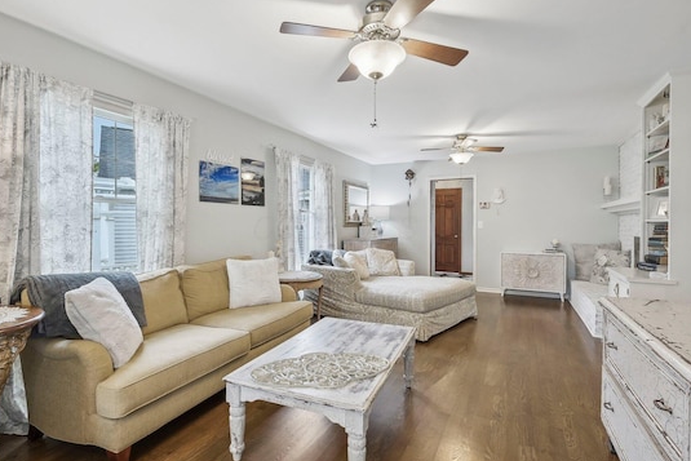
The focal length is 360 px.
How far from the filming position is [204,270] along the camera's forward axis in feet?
10.1

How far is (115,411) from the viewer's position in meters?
1.69

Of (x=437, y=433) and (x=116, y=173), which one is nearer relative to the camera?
(x=437, y=433)

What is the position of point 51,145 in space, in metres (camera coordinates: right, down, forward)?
(-1.90, -0.55, 2.24)

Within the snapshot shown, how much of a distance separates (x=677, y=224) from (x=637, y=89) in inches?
50.6

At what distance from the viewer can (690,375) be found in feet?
3.49

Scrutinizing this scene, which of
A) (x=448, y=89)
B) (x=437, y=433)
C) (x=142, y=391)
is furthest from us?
(x=448, y=89)

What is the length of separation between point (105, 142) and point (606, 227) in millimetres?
6762

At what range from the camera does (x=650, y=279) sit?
119 inches

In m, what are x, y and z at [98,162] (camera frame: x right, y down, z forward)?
(-1.89, -0.52, 2.66)

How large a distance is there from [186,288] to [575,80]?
145 inches

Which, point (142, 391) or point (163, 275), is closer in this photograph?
point (142, 391)

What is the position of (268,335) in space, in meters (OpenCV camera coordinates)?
(-0.62, 0.83, 2.83)

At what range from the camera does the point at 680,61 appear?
271cm

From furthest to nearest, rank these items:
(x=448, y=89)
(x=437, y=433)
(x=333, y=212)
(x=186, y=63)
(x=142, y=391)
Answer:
(x=333, y=212) → (x=448, y=89) → (x=186, y=63) → (x=437, y=433) → (x=142, y=391)

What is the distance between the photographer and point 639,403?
1.49m

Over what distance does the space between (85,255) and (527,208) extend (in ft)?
20.6

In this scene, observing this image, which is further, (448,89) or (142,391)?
(448,89)

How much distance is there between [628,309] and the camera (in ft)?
5.79

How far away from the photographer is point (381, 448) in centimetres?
199

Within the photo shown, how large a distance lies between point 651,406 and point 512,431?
952 mm

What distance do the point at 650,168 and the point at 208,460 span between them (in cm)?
441

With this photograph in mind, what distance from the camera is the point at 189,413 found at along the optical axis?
2.33 metres
